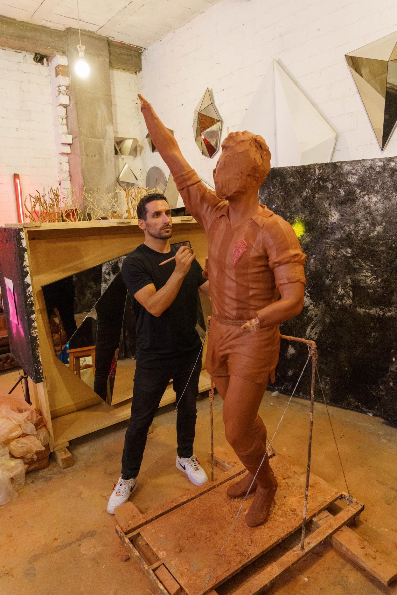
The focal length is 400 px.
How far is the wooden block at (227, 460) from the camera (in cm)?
261.3
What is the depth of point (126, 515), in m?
2.168
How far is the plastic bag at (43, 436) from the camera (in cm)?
276.2
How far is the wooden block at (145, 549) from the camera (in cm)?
199.8
